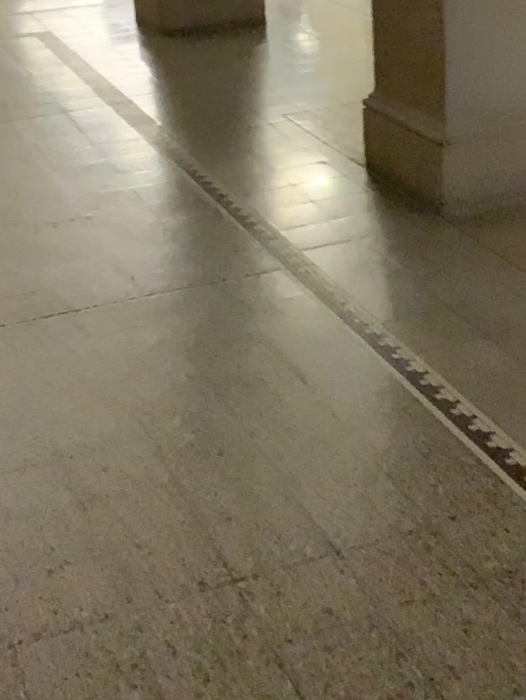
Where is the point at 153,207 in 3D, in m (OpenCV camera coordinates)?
(-0.37, -0.48, 4.44)

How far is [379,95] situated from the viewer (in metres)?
4.33

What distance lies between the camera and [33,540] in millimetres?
2669

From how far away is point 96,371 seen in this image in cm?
334

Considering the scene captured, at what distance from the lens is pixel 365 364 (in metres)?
3.25

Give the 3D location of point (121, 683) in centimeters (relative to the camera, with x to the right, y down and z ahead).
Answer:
(-23, 54, 225)

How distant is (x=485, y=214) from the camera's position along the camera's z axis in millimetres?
4101

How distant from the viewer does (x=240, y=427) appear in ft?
9.89

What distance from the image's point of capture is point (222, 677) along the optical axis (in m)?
2.23

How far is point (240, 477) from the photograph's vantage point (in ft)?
9.24

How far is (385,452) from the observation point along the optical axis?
113 inches
